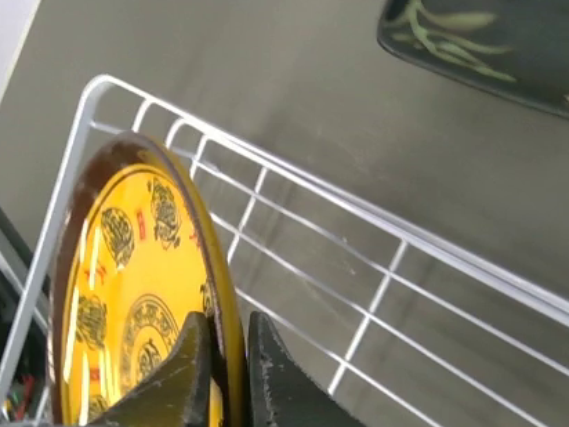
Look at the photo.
From the camera, how far is the rack near <402, 243>, in centimetres? No need to be exact.
=> 33
Say whether the dish near <119, 301> sits closer to the lens than the spot at pixel <521, 120> does. Yes or no?
=> yes
whether the spot at pixel <450, 180> is farther from the viewer than the spot at pixel <278, 286>
Yes or no?
=> no
What's the depth to the spot at pixel <470, 116>, in centimetres? No need to be exact.
=> 32
Which of the two, the spot at pixel <232, 394> or the spot at pixel <271, 91>, is further from the camera?
=> spot at pixel <271, 91>
